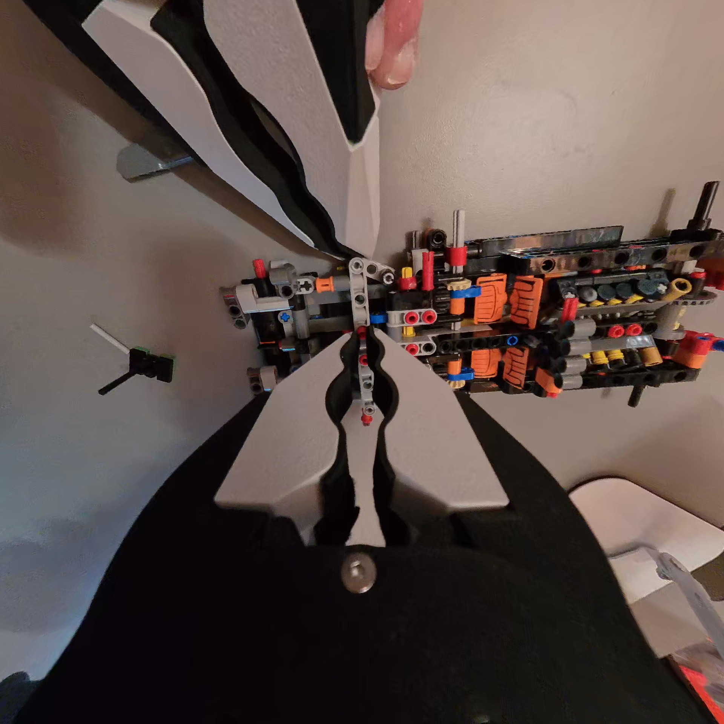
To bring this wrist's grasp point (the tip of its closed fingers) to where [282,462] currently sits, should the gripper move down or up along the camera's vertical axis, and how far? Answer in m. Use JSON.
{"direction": "down", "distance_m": 0.039}

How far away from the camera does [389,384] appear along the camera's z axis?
0.10 m

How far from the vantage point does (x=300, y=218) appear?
123mm

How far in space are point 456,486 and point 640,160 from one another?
18.0cm

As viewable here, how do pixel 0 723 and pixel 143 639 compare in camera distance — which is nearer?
pixel 143 639

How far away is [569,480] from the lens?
23.5cm

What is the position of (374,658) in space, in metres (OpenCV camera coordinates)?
(0.002, 0.040, 0.041)

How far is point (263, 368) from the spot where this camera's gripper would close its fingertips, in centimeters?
6.4

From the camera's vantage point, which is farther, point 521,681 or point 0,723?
point 0,723

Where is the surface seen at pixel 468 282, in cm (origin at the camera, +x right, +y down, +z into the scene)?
(5.0, -3.7, 14.2)

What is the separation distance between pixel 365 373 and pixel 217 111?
0.12 m

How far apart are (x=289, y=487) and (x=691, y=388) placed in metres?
0.26

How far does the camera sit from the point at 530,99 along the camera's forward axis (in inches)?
5.22

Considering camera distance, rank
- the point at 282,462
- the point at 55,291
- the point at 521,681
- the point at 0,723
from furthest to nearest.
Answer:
the point at 0,723 > the point at 55,291 > the point at 282,462 > the point at 521,681

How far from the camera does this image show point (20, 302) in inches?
6.91

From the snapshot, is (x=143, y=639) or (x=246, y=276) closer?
(x=143, y=639)

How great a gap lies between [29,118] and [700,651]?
3.55 metres

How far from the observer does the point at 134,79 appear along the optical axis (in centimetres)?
8.7

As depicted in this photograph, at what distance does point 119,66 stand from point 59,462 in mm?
270

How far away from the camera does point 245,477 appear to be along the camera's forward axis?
0.07 m

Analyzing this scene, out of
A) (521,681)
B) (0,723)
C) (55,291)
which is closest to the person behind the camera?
(521,681)

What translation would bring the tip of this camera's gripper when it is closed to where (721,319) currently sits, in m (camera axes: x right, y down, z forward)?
(0.207, -0.010, 0.023)

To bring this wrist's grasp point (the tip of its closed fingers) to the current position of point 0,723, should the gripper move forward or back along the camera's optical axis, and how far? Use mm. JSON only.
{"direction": "forward", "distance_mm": 46}

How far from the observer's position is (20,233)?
15.9 cm

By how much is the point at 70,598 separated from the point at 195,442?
274 mm

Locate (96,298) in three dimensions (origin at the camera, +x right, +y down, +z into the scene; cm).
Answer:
(-15.2, -3.6, 17.4)

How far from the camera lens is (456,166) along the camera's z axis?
0.14 meters
